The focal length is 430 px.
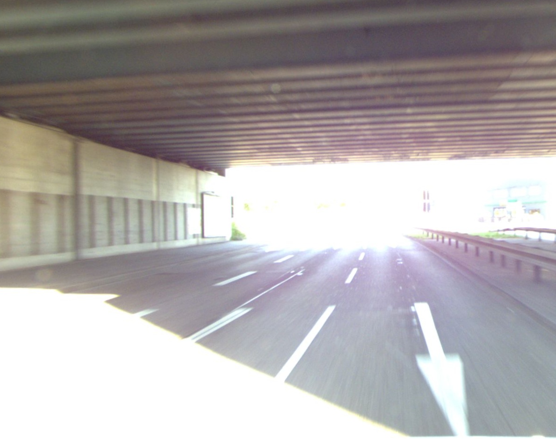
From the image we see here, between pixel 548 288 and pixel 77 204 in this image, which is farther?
pixel 77 204

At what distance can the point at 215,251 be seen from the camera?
75.8 ft

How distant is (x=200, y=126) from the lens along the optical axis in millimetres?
17490

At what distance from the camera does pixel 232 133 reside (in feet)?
59.3

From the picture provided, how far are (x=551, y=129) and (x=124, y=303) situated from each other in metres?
15.0

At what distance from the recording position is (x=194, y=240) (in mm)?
26812

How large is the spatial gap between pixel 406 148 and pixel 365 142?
2.64 meters

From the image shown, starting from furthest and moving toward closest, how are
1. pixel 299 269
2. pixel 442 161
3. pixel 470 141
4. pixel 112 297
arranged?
1. pixel 442 161
2. pixel 470 141
3. pixel 299 269
4. pixel 112 297

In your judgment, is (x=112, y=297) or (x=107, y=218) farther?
(x=107, y=218)

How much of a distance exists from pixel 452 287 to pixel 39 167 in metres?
13.8

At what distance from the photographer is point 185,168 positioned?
25987mm

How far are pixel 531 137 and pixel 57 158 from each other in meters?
17.9

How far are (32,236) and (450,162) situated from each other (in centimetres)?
2013

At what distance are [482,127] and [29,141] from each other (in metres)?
15.3

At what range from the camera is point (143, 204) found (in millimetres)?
21982

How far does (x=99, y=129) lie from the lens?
59.9 feet

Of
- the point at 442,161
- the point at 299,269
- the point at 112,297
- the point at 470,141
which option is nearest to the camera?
the point at 112,297

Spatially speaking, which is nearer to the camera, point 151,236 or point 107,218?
point 107,218

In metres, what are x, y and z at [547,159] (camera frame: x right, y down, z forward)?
(15.95, -3.63, 22.16)

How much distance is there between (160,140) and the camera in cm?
2024

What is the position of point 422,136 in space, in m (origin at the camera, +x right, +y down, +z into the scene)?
(6.10, -3.52, 16.95)

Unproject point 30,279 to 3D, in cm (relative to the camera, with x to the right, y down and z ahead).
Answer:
(-652, 168, 1425)

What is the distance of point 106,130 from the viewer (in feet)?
60.2
